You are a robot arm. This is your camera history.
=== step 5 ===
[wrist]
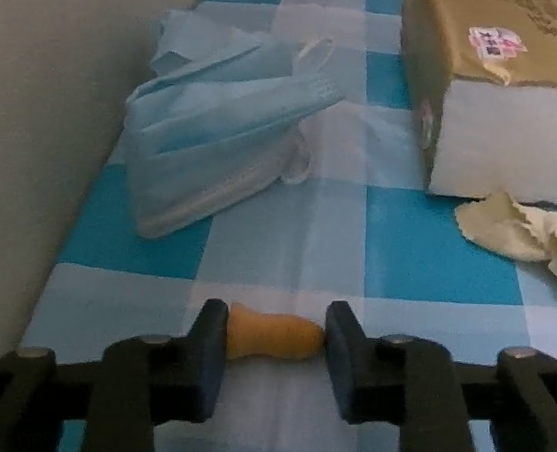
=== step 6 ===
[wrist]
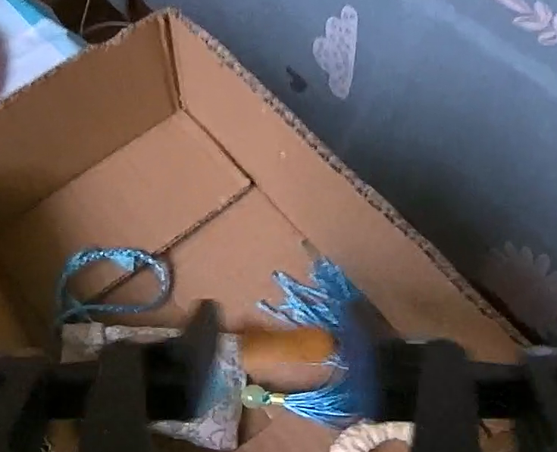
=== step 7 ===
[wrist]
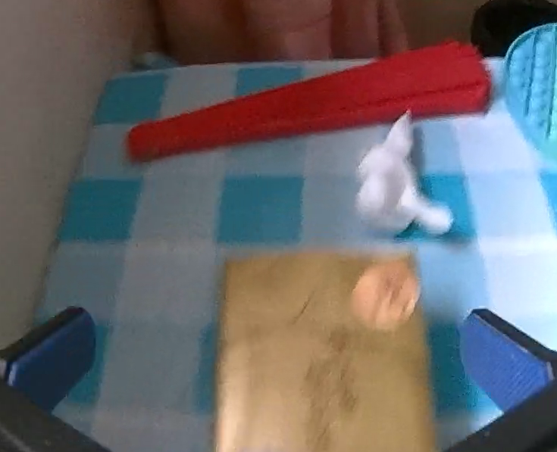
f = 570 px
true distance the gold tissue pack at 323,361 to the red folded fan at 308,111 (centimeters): 21.7
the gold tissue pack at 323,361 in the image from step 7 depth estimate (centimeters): 24.2
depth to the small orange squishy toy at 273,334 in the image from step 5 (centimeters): 15.7
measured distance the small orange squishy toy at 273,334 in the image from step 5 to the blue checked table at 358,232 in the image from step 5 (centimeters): 6.4
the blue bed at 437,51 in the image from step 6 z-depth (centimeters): 56.0
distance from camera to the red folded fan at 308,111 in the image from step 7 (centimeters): 40.6
